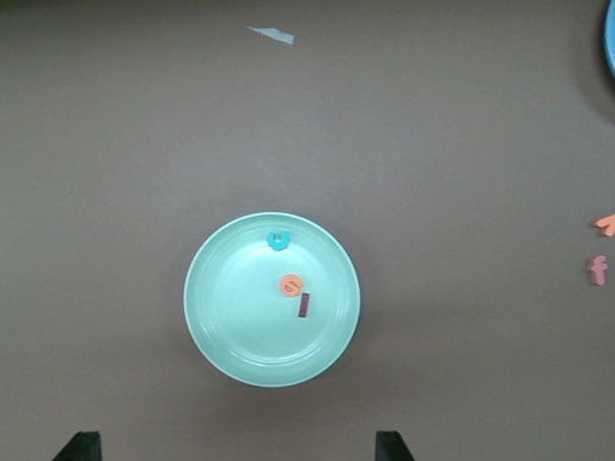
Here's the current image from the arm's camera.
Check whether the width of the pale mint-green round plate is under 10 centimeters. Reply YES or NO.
NO.
